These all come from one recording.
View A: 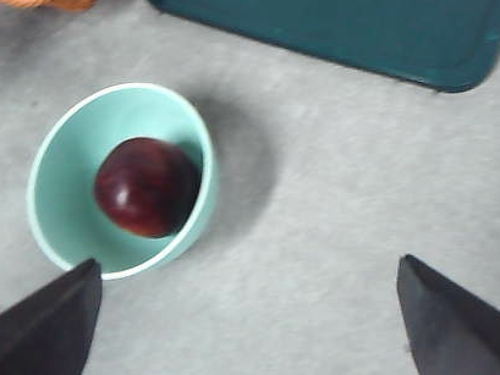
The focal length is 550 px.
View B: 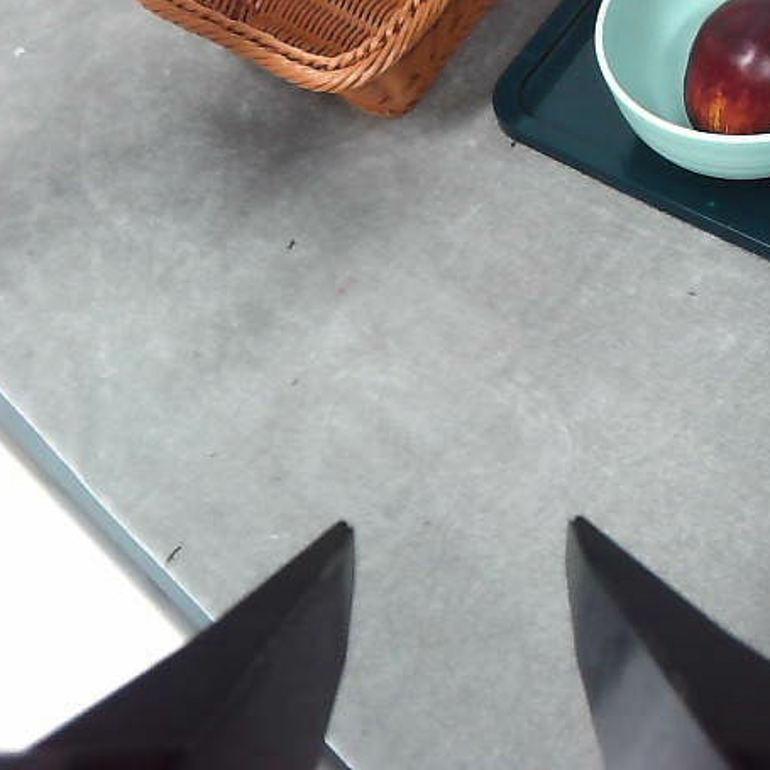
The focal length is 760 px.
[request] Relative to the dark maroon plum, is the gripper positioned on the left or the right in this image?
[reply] Left.
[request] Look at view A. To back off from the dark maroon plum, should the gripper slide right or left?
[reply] Right.
